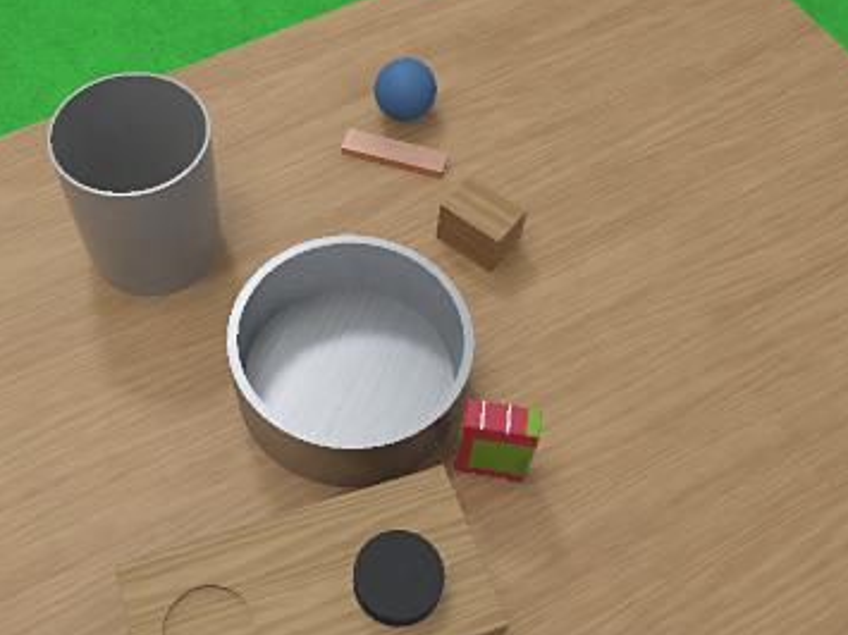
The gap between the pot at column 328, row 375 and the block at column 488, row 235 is 1.8 inches.
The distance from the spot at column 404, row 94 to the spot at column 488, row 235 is 4.5 inches.
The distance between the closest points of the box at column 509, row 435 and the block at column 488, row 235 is 4.5 inches.
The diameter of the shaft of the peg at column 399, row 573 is 1.6 inches.
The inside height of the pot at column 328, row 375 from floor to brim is 1.8 inches.
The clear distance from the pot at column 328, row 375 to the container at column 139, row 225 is 1.8 inches.
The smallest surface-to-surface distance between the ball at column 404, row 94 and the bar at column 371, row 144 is 0.5 inches.
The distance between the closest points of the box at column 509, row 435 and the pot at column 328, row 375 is 0.2 inches.
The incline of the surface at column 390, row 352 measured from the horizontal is 0 degrees.
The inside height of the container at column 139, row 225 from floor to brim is 3.7 inches.
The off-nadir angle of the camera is 32 degrees.
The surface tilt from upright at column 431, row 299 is 1 degree.
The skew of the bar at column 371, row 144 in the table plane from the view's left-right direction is 15 degrees.
